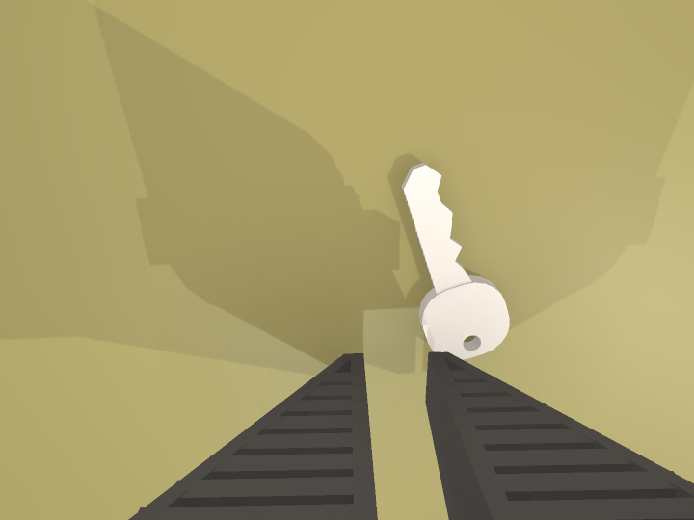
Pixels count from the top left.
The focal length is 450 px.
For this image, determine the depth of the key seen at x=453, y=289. 9.5 cm.
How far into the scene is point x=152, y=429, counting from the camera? 11.1 cm.
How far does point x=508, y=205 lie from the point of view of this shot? 9.2 cm.
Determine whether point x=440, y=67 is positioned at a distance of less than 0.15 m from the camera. Yes.
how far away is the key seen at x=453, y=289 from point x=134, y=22 7.7 cm.
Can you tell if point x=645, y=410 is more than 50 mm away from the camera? Yes.
